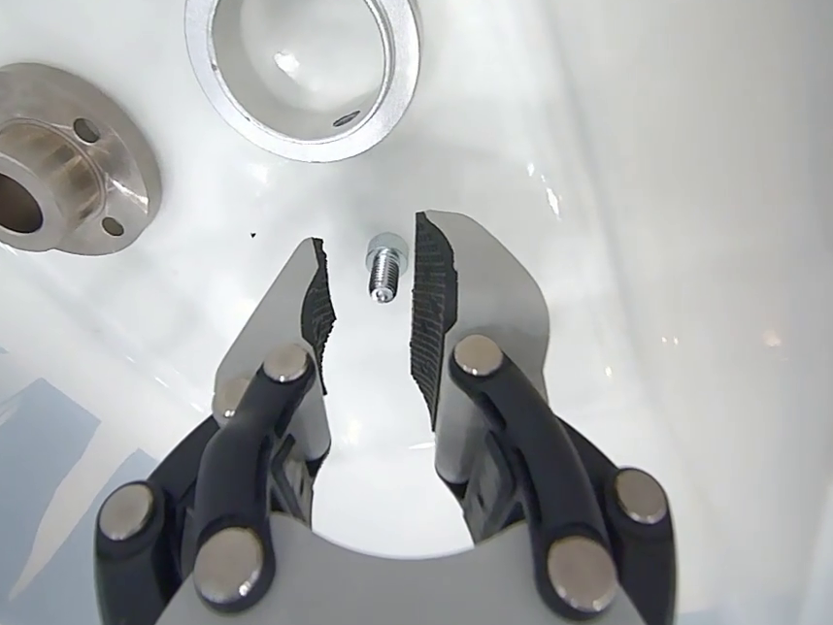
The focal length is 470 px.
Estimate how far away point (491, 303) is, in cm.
9.9
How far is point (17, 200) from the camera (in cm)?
12.0
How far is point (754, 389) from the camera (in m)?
0.17
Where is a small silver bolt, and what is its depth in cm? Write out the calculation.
Pixel: (381, 269)
Endpoints: (386, 232), (386, 303)
Apparent size = 303 − 232 = 71 px
Real size ≈ 2.1 cm
Depth = focal length × real size ÷ apparent size = 470 × 2.1 ÷ 71 = 13.9 cm
